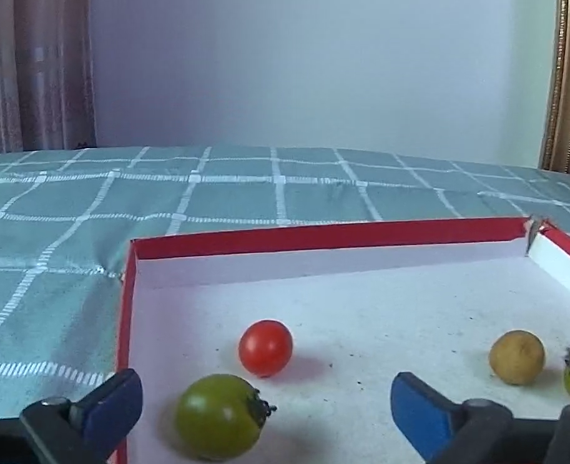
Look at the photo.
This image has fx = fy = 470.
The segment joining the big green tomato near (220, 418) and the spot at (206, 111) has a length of 45.5 inches.
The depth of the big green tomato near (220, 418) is 6.3 inches.
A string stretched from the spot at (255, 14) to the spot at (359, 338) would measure 41.8 inches.
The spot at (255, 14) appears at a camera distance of 43.6 inches.
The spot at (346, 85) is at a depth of 44.6 inches.
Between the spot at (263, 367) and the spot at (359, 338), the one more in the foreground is the spot at (263, 367).
